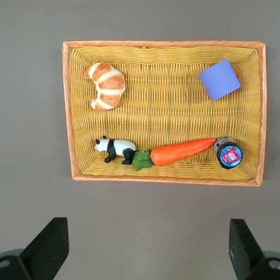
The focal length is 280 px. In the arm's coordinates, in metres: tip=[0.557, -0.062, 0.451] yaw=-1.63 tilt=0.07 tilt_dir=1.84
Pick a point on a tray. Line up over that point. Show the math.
Tray: pixel (258, 113)
Where the gripper would land: (174, 137)
Gap right in the image ≈ 0.168 m
Gap up in the image ≈ 0.052 m
Image right, in the arm's axes = (cos(yaw), sin(yaw)) = (cos(-1.63), sin(-1.63)) = (-0.059, -0.998)
Image up, in the arm's axes = (-sin(yaw), cos(yaw)) = (0.998, -0.059)
Move = gap right × image right + gap up × image up = 0.168 × (-0.059, -0.998) + 0.052 × (0.998, -0.059) = (0.042, -0.171) m
Goal = tip + move = (0.557, -0.062) + (0.042, -0.171) = (0.599, -0.233) m
Length of the move = √(0.042² + (-0.171)²) = 0.176 m
Lined up before moving (within 0.02 m)? 0.176 ≥ 0.02, so no
